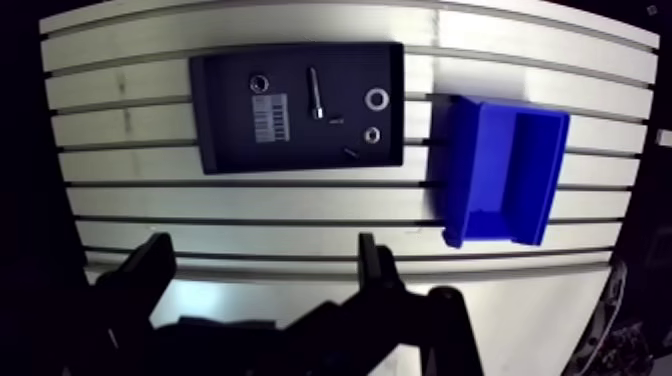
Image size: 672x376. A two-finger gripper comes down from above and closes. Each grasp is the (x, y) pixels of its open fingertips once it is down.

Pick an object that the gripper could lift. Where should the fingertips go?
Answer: [[438, 177], [484, 177]]

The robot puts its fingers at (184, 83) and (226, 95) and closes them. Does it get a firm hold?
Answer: Yes

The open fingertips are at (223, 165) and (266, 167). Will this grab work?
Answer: No

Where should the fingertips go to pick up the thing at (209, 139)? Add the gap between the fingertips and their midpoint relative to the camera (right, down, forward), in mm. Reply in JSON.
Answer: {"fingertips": [[191, 140], [234, 141]], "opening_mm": 49, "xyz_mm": [-128, -61, 393]}

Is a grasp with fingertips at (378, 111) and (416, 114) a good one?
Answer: Yes

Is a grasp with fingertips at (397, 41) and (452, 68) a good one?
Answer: No

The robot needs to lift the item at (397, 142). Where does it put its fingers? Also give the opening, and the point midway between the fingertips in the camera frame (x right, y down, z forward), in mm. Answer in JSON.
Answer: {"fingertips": [[374, 105], [418, 123]], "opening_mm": 50, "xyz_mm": [66, -86, 382]}

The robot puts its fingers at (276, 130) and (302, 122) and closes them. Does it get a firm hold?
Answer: No

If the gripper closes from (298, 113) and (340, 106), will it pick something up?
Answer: Yes

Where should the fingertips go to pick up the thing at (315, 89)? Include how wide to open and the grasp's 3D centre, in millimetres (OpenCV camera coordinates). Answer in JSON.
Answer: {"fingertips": [[302, 103], [330, 96]], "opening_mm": 29, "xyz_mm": [-16, -99, 379]}

